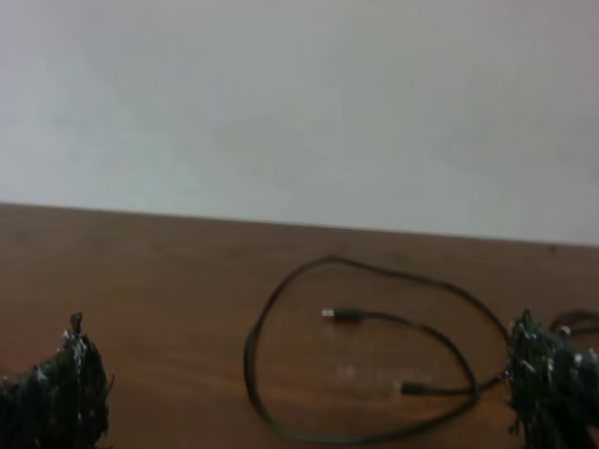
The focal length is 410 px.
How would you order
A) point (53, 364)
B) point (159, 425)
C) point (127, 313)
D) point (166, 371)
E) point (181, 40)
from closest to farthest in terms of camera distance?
point (53, 364)
point (159, 425)
point (166, 371)
point (127, 313)
point (181, 40)

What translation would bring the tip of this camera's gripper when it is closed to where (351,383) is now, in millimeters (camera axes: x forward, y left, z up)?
(253, -45, -102)

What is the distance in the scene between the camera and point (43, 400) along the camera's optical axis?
0.241 ft

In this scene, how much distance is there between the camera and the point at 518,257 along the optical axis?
56.9 centimetres

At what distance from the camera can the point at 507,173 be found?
59.2 centimetres

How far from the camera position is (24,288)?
451 mm

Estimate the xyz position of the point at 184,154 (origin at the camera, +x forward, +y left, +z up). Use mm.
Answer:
(610, 174, 106)

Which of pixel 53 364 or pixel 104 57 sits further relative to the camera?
pixel 104 57

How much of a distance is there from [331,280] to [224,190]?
0.238 metres

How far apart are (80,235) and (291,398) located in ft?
1.354

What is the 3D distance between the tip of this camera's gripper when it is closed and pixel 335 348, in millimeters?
307

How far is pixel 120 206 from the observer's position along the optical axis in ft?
2.143

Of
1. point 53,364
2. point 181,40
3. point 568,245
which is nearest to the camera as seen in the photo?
point 53,364

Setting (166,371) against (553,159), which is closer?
(166,371)

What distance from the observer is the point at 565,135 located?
1.853 ft

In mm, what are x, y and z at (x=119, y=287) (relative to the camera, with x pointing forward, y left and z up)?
(464, 207, -73)

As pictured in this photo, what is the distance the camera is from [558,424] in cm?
7.2

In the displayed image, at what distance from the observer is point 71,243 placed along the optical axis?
552 millimetres

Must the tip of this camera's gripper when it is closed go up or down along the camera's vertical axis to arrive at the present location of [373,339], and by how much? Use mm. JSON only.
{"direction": "down", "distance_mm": 80}

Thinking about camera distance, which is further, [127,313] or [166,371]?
[127,313]

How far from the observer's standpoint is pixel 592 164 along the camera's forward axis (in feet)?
1.898

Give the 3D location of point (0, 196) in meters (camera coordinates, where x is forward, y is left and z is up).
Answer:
(0.662, 0.495, 0.046)

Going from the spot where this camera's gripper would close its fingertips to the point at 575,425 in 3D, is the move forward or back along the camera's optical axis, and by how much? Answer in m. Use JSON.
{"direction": "back", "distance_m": 0.028}

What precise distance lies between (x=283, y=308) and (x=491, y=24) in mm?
442

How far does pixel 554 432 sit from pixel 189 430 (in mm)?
284

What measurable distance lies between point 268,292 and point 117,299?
166mm

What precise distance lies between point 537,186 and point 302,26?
40.9cm
